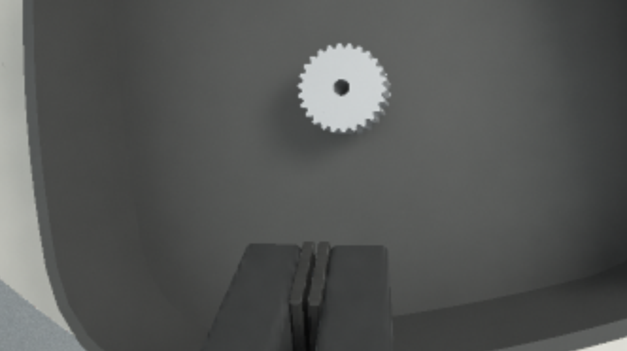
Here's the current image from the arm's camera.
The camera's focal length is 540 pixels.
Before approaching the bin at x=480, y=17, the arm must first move 0.06 m right and 0.04 m up.
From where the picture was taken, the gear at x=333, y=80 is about 0.24 m away.
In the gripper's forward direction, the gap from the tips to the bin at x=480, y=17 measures 0.18 m.
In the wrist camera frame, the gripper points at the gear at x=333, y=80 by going up.
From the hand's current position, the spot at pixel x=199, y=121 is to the left.
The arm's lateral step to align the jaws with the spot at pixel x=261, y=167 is 0.05 m left.
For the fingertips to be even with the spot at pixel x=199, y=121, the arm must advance 0.18 m.
